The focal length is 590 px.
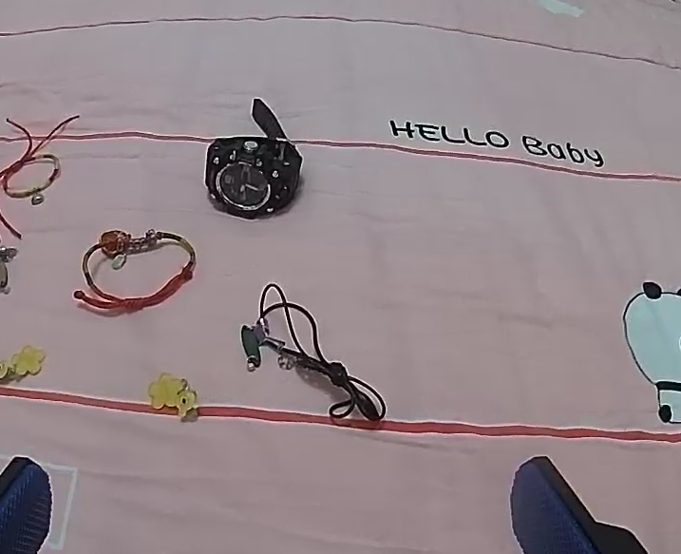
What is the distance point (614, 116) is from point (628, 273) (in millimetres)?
234

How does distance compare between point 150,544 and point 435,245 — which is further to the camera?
point 435,245

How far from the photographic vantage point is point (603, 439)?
30.2 centimetres

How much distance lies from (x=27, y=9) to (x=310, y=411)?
2.218ft

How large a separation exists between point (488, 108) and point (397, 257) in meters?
0.225

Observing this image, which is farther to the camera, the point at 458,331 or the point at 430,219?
the point at 430,219

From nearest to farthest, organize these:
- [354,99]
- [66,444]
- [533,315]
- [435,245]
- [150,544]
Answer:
[150,544], [66,444], [533,315], [435,245], [354,99]

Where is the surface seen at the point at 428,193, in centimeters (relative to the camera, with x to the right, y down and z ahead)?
(6.6, -6.2, 42.6)

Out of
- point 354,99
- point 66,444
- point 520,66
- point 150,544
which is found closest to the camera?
point 150,544

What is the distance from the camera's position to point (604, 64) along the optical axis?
24.72 inches

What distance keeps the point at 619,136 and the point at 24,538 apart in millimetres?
578

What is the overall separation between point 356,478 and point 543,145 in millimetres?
347

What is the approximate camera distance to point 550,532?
9.8 cm

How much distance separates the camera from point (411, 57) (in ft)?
1.870

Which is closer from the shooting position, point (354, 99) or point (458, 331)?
point (458, 331)

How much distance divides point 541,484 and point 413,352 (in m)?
0.224

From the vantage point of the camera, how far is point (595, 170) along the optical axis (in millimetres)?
475

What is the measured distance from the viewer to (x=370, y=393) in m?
0.308

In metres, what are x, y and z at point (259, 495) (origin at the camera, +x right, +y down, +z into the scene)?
(-0.038, 0.106, 0.267)

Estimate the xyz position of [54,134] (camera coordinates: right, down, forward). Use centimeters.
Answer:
(-24.3, -12.7, 45.0)

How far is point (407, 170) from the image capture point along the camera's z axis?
0.443 m

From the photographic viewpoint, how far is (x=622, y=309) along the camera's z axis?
370 mm

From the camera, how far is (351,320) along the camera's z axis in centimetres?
34.1
